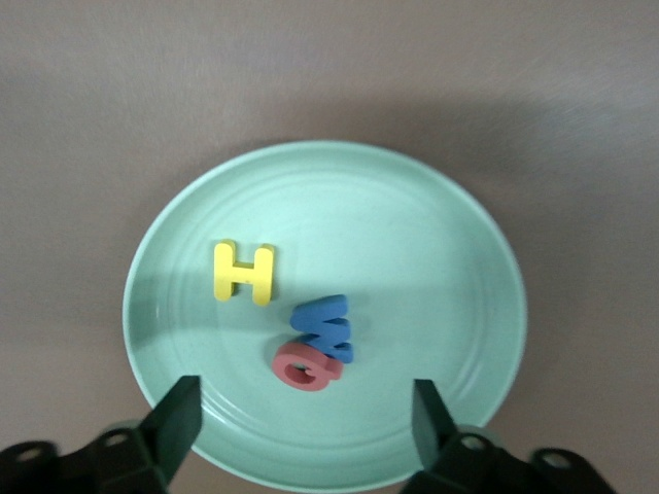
Q1. Which direction and how far sideways to align the fingertips with the mint green plate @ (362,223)?
(1) right: 2.5 centimetres
(2) left: 2.5 centimetres
A1. (1)

Q2. Per the end effector's camera, does it need to go up or down to point at the mint green plate?
(1) up
(2) down
A2. (1)

Q3. How far ahead of the fingertips is the mint green plate, measured along the gripper's pointing direction?
(1) 8.3 centimetres
(2) 4.3 centimetres
(3) 15.8 centimetres
(4) 2.3 centimetres
A3. (2)

